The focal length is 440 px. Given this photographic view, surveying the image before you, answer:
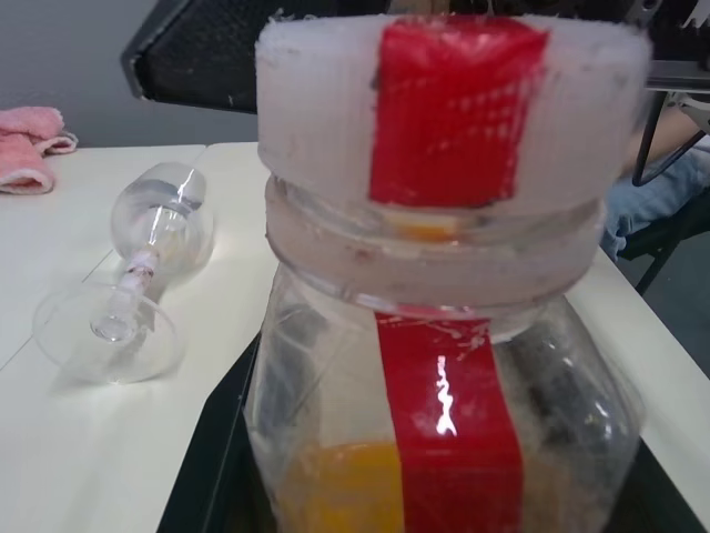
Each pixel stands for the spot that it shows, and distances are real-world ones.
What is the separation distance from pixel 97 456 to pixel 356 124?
0.231 m

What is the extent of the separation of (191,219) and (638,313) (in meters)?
0.339

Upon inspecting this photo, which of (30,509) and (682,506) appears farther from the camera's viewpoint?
(30,509)

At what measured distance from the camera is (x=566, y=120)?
61 mm

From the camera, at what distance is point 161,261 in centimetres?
31.1

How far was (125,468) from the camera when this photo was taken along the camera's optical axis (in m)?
0.215

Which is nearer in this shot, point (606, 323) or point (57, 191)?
point (606, 323)

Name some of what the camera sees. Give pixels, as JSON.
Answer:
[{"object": "wine glass", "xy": [138, 279]}]

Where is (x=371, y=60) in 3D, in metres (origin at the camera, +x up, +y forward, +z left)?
(0.031, 0.064, -0.002)

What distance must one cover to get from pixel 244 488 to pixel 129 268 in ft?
0.851

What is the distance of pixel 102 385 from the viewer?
0.257 metres

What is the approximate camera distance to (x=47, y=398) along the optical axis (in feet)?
0.821

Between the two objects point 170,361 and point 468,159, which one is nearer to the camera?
point 468,159

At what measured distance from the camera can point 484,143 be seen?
0.062 metres

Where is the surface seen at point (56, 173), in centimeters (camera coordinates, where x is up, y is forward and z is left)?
(12.6, 54.9, 38.0)

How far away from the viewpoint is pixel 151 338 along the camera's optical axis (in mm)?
260

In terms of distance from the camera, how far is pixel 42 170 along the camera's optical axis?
0.498 meters

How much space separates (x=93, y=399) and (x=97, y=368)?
1.8 centimetres
